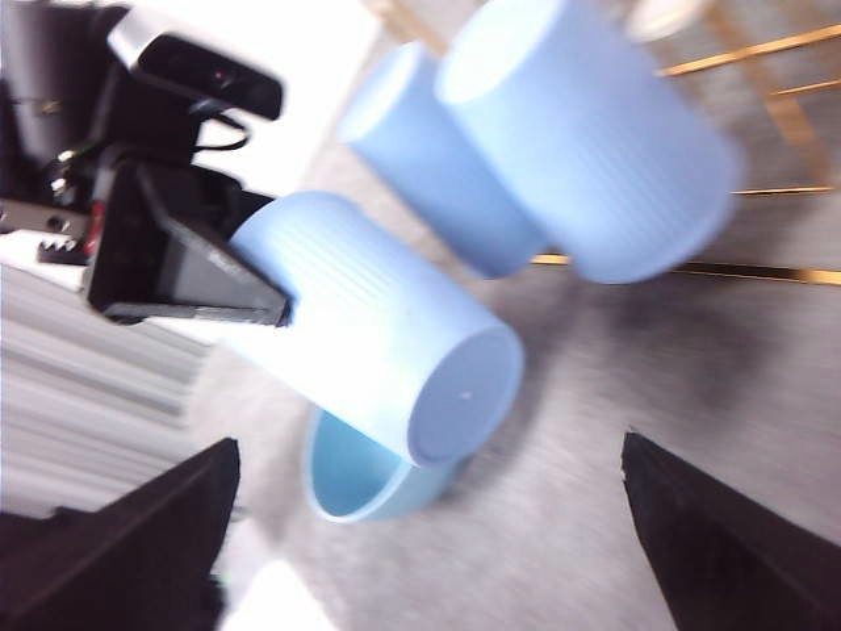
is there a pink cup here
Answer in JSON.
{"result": false}
